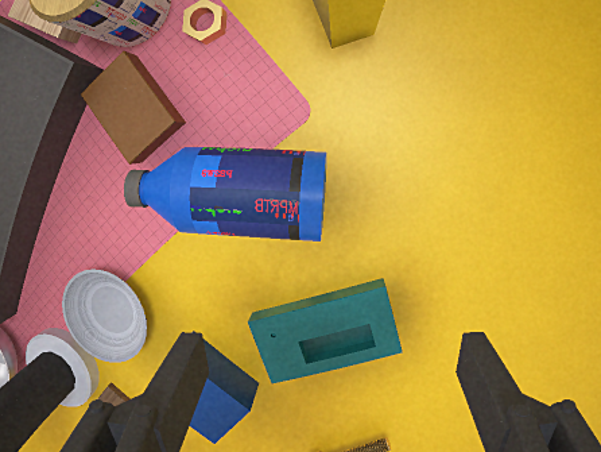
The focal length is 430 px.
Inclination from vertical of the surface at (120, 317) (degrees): 90 deg
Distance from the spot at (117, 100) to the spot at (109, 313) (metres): 0.201 m
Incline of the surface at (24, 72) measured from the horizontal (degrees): 0 deg
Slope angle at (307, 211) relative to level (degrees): 11 deg
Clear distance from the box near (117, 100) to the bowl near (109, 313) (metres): 0.098 m
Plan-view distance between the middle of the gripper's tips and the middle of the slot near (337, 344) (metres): 0.093 m
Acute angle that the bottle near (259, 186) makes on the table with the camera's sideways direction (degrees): 3 deg
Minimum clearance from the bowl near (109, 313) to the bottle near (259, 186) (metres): 0.069 m
